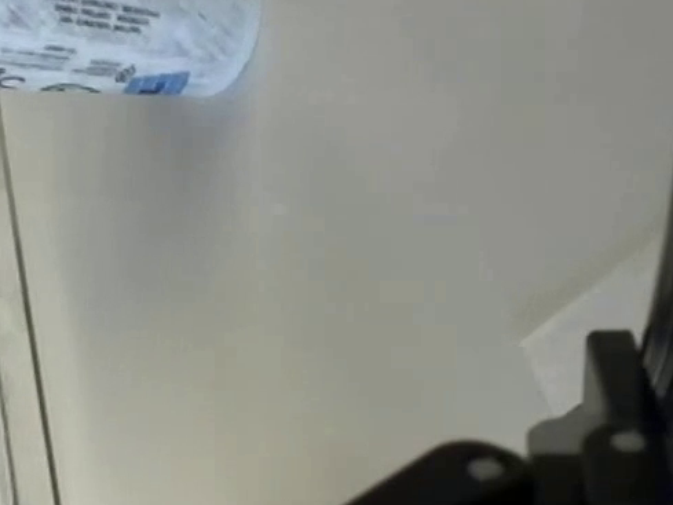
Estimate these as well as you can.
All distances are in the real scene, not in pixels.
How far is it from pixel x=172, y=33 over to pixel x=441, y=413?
My estimate is 14.9 centimeters.
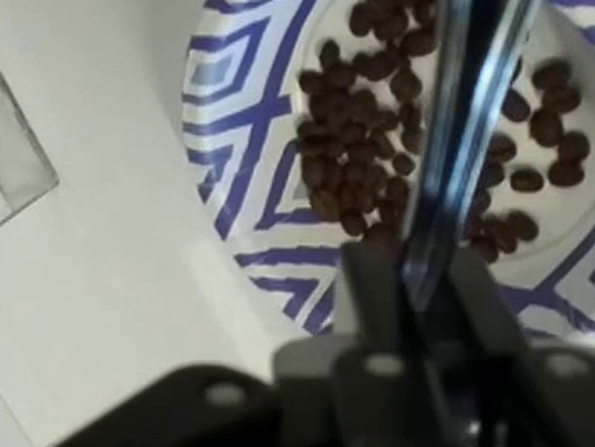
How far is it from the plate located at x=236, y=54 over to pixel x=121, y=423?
My estimate is 22.7 centimeters.
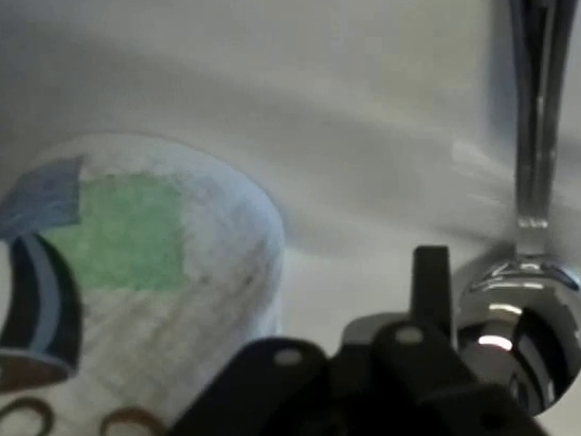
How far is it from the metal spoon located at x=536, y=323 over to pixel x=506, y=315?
My estimate is 0.7 centimeters.
